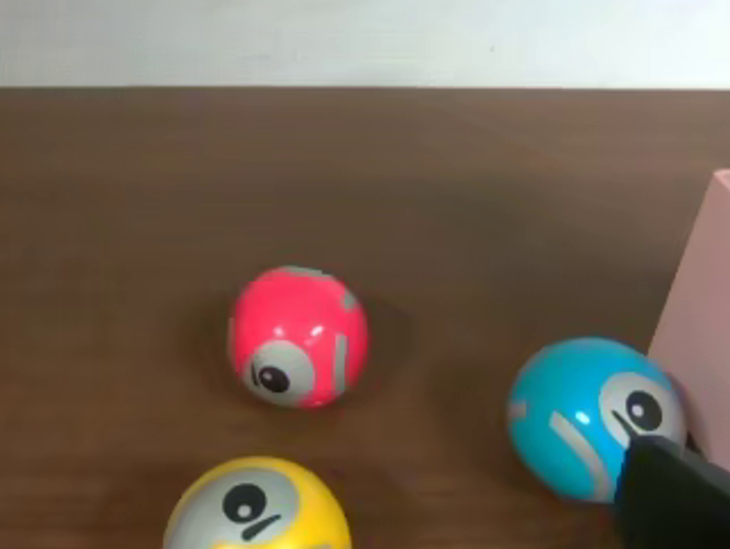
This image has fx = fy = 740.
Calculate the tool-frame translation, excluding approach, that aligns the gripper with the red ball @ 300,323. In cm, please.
In the tool frame, pointing the fingers straight at the red ball @ 300,323 calls for a shift of 1 centimetre right and 9 centimetres down.
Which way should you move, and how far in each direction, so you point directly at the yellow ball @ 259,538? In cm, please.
Roughly 0 centimetres left and 10 centimetres down.
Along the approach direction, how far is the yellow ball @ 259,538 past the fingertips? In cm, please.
Approx. 7 centimetres.
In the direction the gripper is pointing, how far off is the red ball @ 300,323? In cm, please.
Around 17 centimetres to go.
